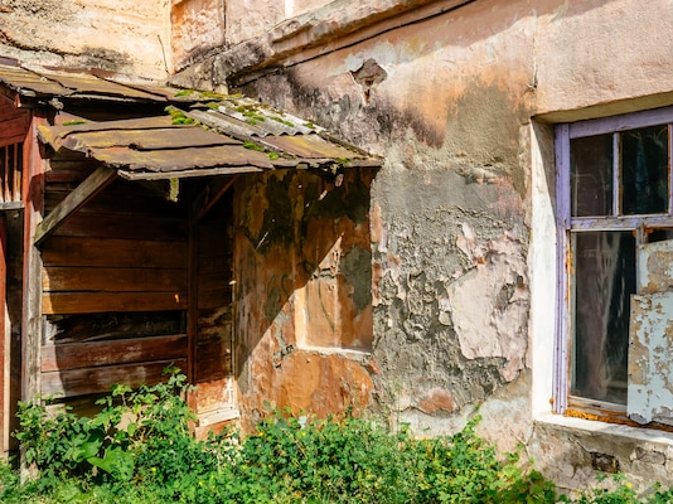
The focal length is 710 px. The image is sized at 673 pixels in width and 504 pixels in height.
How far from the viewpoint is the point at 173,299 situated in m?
5.98

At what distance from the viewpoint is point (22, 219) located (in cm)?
648

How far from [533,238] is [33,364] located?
11.9ft

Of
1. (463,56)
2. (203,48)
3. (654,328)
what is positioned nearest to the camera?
(654,328)

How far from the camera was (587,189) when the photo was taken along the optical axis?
4007mm

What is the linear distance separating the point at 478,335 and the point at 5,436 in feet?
14.2

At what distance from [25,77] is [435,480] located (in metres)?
4.17

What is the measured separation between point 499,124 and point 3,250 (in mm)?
4482

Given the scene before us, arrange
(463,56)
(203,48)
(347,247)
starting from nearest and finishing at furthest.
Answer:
1. (463,56)
2. (347,247)
3. (203,48)

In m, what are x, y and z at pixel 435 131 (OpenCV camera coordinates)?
(0.63, -0.77, 4.53)

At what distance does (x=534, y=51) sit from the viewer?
3987mm

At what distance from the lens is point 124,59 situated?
689 centimetres

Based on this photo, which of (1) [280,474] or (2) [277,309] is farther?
(2) [277,309]

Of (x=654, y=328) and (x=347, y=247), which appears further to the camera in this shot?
(x=347, y=247)

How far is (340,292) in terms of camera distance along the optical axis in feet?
17.8

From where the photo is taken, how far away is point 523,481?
3.94 metres

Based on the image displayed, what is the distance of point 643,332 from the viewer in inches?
145

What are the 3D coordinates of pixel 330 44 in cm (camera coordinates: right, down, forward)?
(-4, -155, 532)

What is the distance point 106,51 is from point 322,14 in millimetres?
2578

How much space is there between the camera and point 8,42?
6.25 meters

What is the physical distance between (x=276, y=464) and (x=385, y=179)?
2.03 metres

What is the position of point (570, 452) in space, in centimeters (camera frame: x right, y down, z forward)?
(125, 107, 382)

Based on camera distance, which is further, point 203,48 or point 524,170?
point 203,48
